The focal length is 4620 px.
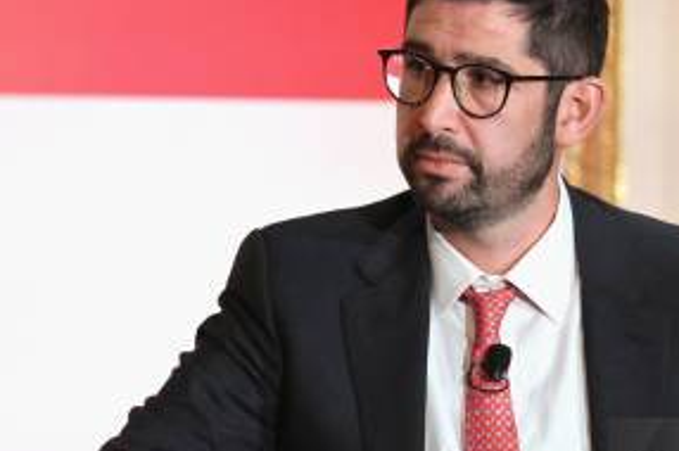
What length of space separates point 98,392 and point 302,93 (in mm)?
696

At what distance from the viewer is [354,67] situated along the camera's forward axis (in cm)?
889

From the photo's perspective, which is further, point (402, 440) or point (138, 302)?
point (138, 302)

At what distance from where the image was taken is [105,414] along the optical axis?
889 centimetres

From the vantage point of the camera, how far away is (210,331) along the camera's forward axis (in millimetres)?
5040

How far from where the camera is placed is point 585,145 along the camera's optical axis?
28.9 ft

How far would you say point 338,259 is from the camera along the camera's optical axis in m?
5.13

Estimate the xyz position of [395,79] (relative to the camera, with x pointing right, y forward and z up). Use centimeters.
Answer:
(10, 859, 27)

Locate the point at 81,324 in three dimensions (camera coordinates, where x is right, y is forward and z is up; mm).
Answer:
(-494, 8884, -189)

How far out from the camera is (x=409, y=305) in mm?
4991

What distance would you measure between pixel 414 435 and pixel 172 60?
161 inches

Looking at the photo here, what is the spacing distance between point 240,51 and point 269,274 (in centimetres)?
386

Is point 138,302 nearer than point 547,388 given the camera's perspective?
No

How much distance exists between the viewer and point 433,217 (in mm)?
5137

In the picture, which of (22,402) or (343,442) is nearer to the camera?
(343,442)

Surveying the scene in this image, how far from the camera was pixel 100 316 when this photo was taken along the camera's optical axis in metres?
8.89

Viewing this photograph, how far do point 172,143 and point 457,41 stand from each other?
12.9ft

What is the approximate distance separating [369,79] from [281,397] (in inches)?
155

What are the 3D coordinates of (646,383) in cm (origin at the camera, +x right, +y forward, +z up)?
(33, 489, -17)

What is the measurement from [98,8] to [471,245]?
3.80 m

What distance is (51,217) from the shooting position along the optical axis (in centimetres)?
887
